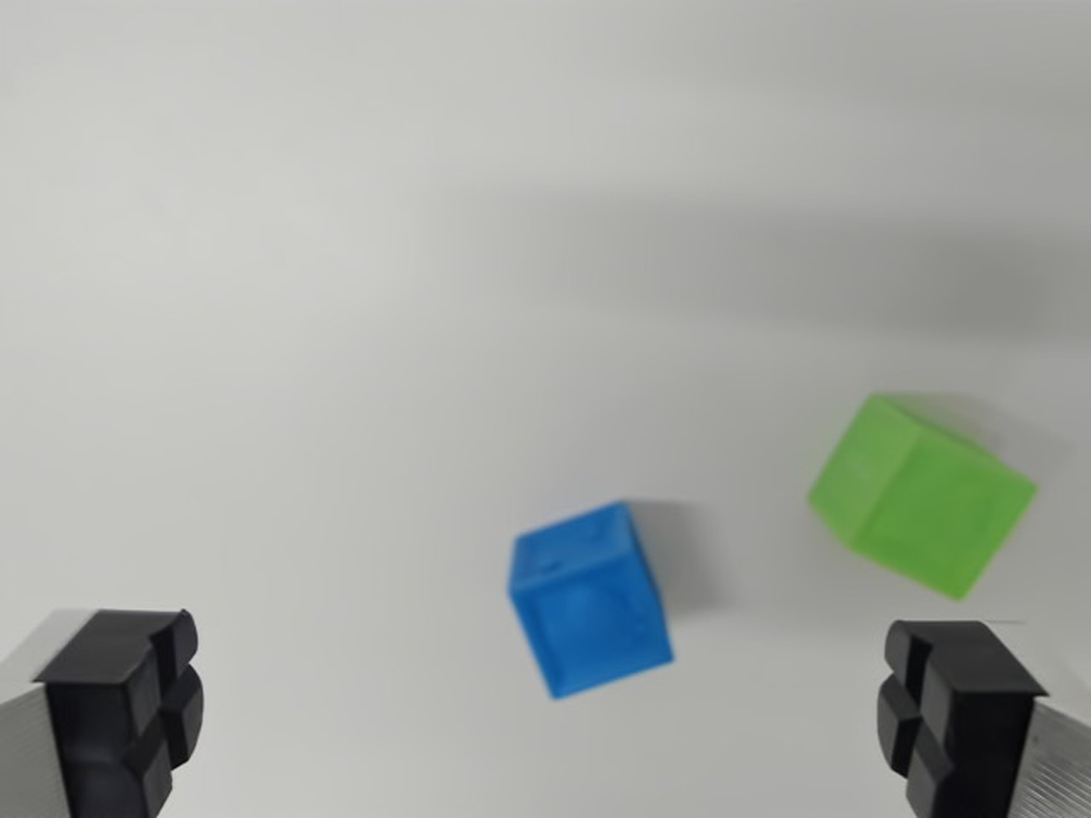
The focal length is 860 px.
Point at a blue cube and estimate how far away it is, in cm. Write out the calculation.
Position in the image: (582, 588)
Edge pixels: (560, 524), (613, 679)
Size in the image = √((613 − 560)² + (679 − 524)²) = 164 px
Actual size ≈ 7.1 cm
Depth = focal length × actual size ÷ size in the image = 860 × 7.1 ÷ 164 = 37.2 cm
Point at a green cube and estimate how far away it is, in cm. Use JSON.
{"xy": [911, 493], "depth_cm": 33.4}
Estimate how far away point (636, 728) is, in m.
0.420
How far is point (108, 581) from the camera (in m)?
0.403
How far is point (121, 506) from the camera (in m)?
0.393
